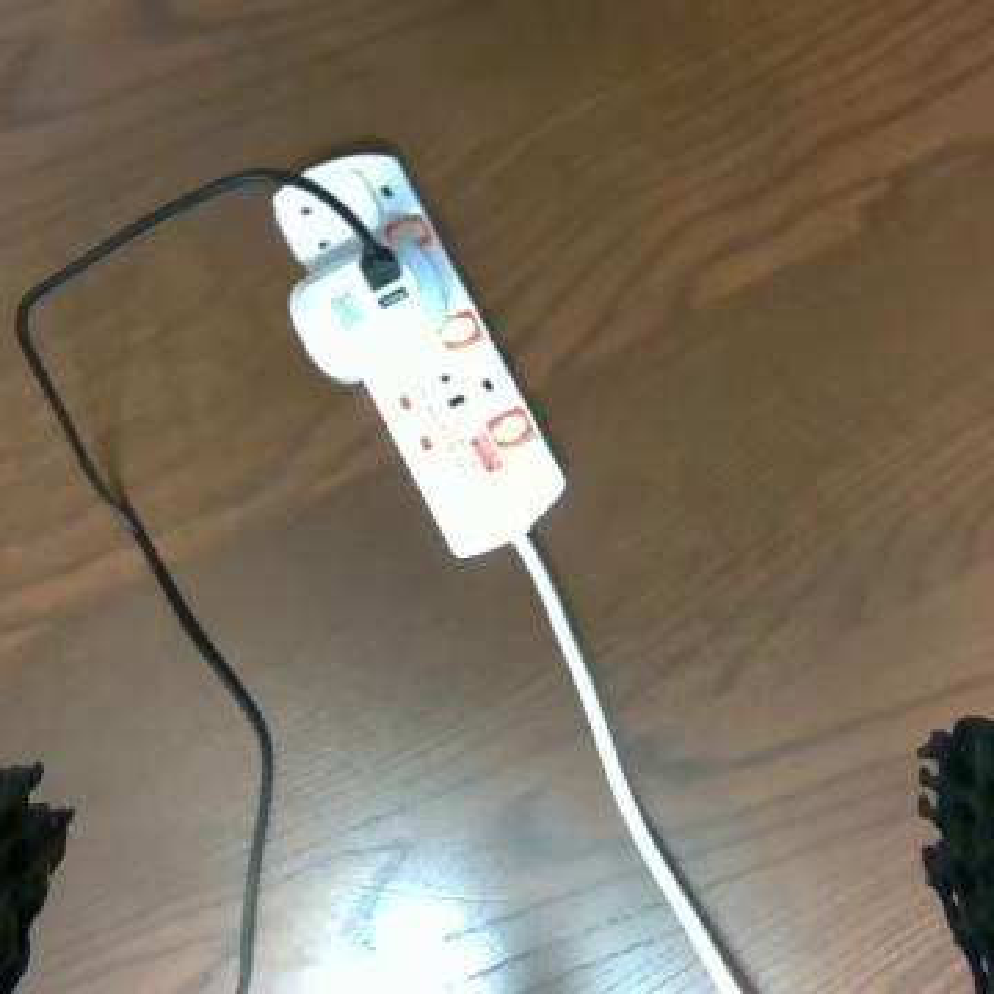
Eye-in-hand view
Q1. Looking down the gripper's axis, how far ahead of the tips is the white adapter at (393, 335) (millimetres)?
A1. 327

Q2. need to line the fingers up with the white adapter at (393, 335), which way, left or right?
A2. left

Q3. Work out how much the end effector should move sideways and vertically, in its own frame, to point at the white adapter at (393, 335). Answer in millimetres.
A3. left 30, down 33

